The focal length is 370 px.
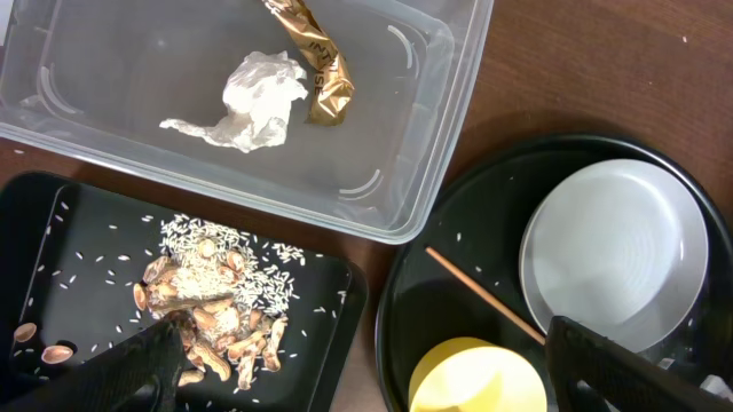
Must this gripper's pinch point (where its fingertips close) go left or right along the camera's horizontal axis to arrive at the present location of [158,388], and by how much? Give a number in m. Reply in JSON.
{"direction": "left", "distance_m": 0.047}

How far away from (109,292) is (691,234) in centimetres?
53.3

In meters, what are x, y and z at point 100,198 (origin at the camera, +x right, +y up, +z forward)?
(-0.219, 0.007, 0.302)

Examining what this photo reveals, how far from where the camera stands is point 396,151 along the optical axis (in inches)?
12.96

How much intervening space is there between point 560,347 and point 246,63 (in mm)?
260

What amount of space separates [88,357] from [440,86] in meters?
0.38

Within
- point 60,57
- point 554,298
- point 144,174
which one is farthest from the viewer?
point 554,298

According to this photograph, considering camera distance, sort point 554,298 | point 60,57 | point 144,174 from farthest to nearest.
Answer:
point 554,298, point 60,57, point 144,174

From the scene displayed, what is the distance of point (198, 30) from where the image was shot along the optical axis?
302 millimetres

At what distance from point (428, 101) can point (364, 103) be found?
0.184 feet

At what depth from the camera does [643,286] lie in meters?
0.37

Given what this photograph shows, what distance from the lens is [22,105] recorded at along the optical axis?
11.30 inches

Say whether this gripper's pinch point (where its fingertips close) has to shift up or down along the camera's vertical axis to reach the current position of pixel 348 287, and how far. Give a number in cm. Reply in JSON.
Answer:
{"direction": "down", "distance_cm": 3.9}

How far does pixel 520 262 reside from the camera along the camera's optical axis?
34.1 cm

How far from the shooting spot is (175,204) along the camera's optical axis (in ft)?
1.02

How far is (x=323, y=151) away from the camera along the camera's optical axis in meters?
0.32

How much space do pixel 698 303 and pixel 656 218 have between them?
0.10 meters

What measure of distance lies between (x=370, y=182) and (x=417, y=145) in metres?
0.05

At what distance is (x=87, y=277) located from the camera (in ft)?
1.00

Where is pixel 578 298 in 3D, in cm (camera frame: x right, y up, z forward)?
(20.7, -8.9, 36.1)

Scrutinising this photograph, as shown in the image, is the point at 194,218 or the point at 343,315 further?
the point at 343,315

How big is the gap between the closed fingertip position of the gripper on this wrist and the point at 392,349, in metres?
0.27

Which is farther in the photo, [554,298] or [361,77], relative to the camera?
[554,298]

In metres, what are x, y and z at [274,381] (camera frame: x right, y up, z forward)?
(-0.084, -0.157, 0.332)

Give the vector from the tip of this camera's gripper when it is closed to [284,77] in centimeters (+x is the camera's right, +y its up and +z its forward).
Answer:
(-5.8, 12.6, 16.9)

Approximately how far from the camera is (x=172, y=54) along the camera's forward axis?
301 mm

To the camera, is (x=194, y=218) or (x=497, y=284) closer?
(x=194, y=218)
